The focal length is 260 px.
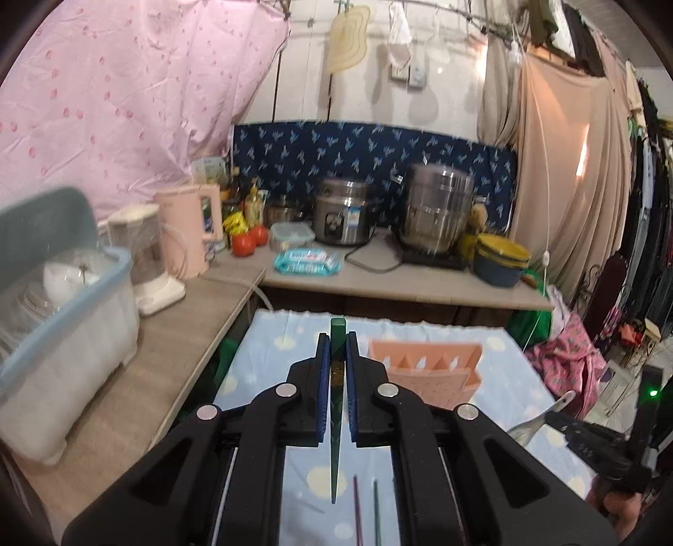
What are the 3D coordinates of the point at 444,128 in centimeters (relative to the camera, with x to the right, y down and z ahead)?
(56.4, -75.7, 112.0)

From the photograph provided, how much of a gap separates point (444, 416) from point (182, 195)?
2.231 feet

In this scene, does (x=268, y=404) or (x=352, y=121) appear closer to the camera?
(x=268, y=404)

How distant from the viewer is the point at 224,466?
0.159 feet

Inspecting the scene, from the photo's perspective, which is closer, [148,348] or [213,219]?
[148,348]

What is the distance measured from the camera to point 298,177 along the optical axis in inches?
47.08

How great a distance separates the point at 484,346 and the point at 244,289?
2.052 feet

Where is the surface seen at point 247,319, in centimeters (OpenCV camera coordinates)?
(-24.1, 12.7, 66.1)

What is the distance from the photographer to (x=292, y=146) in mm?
1116

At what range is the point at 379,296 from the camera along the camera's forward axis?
2.419 feet

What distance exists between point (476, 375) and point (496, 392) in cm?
16.1

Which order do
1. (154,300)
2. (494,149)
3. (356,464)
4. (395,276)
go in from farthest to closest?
(494,149) > (395,276) > (154,300) > (356,464)

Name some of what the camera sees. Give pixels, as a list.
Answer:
- green chopstick (335, 441)

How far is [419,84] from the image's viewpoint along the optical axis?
100.2 centimetres

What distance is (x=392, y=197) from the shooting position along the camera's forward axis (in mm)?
1203

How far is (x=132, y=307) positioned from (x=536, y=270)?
1.710 meters

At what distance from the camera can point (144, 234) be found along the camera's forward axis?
449 mm

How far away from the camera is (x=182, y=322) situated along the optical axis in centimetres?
46.9
